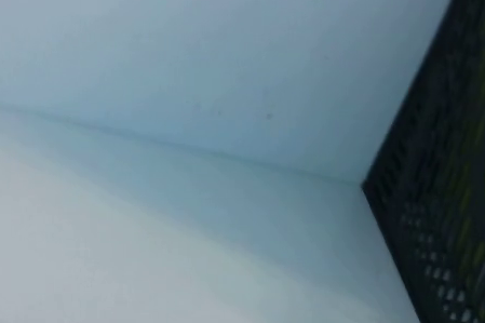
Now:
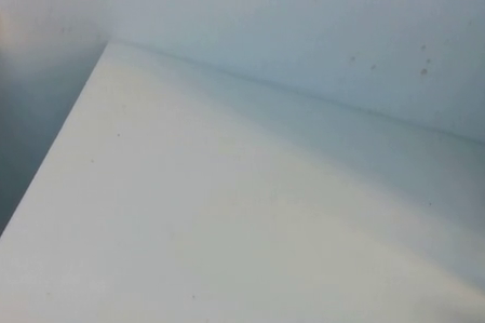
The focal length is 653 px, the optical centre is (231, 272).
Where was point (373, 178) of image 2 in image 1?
[223, 236]
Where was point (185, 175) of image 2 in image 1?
[14, 262]
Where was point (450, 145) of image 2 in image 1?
[302, 186]
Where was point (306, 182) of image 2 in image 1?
[151, 250]
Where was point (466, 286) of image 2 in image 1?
out of view
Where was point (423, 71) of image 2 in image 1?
[271, 115]
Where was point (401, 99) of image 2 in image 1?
[252, 142]
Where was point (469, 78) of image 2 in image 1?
[315, 120]
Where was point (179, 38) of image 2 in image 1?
[12, 89]
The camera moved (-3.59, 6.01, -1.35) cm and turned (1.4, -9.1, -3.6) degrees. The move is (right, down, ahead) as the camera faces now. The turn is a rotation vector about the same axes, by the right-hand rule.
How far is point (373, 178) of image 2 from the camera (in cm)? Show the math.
Same point in image 1: (223, 236)
Lens distortion: small
Without the rotation = (223, 236) rotated by (-1.4, 9.1, 3.6) degrees = (329, 255)
Shift in y = 255 - 178 = 77 px
Pixels from centre = 255 - 272 = -17 px
Depth = (focal length × move down - pixels from centre × move ahead) / shift = (653 × 6.01 - (-17) × (-1.35)) / 77 = (3924.53 - 22.95) / 77 = 3901.58 / 77 = 50.7 cm
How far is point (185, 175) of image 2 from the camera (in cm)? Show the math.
Same point in image 1: (14, 262)
Lens distortion: small
Without the rotation = (14, 262) rotated by (-1.4, 9.1, 3.6) degrees = (125, 268)
Shift in y = 268 - 175 = 93 px
Pixels from centre = 268 - 272 = -4 px
Depth = (focal length × move down - pixels from centre × move ahead) / shift = (653 × 6.01 - (-4) × (-1.35)) / 93 = (3924.53 - 5.4) / 93 = 3919.13 / 93 = 42.1 cm
